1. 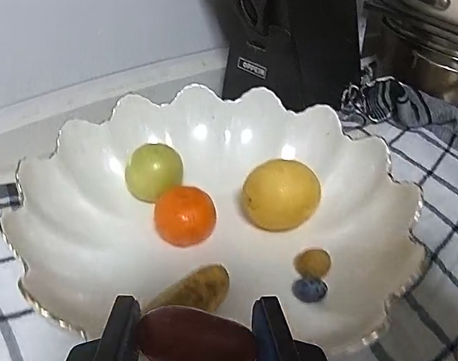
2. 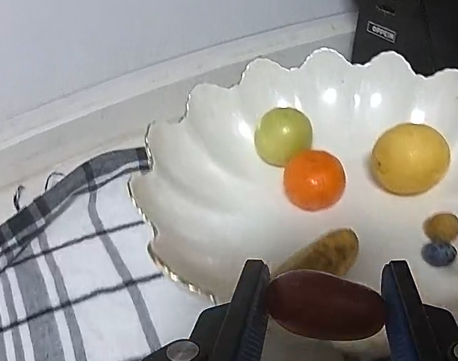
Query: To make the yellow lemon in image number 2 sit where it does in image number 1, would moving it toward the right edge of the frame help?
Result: no
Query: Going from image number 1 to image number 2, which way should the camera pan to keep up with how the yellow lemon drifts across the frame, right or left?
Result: right
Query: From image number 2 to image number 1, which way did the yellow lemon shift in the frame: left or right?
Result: left
